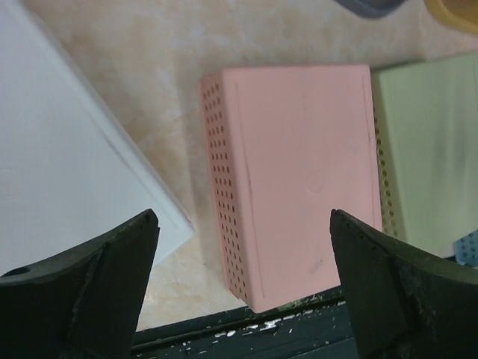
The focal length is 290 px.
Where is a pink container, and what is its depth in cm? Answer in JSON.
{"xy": [291, 132], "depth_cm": 32.0}
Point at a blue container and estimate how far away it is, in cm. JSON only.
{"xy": [374, 11], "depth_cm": 43.5}
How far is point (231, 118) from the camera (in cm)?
29.5
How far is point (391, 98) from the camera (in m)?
0.37
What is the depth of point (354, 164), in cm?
35.4
